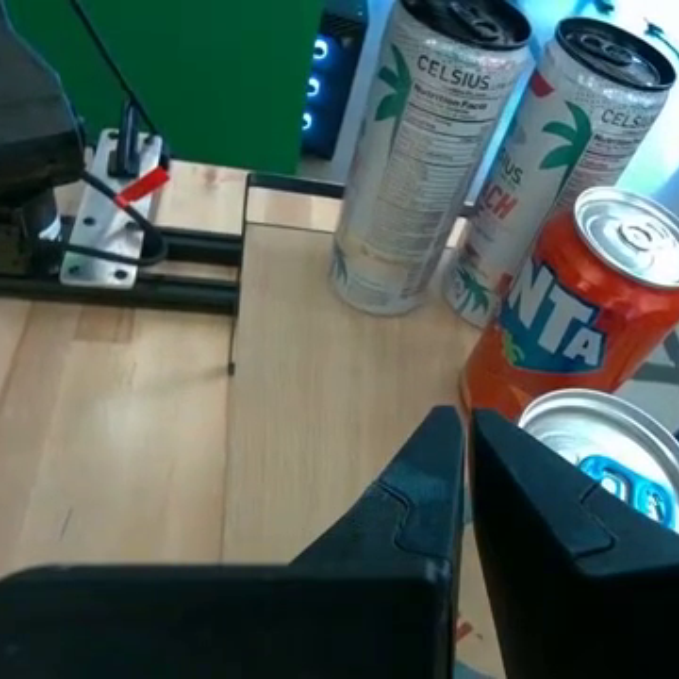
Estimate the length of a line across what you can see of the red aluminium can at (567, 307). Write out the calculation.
Physical size ≈ 6.0 cm
Edge pixels: (516, 277), (647, 356)
Apparent size = √((647 − 516)² + (356 − 277)²) = 153 px
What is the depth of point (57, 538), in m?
0.353
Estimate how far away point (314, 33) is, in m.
1.327
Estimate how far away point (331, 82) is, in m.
1.826
